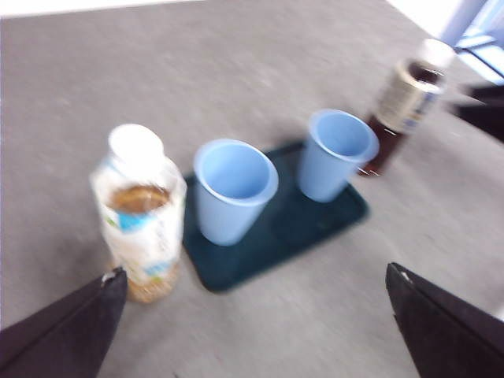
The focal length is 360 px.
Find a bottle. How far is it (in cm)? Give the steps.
Location: (138, 187)
Edge pixels: (102, 221), (184, 202)
Span in pixels = √((184 − 102)² + (221 − 202)²) = 84 px
Actual span ≈ 6.4 cm
Distance = focal length × actual span ÷ span in pixels = 360 × 6.4 ÷ 84 = 27.4 cm
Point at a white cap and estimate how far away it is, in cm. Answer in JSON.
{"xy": [435, 51], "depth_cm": 42.5}
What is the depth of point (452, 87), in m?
0.830
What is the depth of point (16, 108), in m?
0.501
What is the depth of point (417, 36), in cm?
95.5
